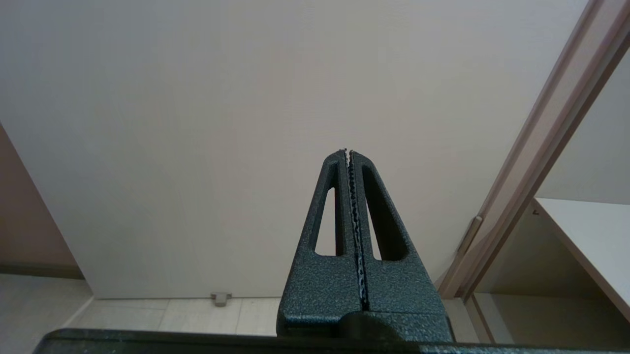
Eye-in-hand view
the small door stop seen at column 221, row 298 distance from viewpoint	0.820 m.
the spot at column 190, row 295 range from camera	0.836 m.
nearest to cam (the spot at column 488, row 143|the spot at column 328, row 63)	The spot at column 328, row 63.
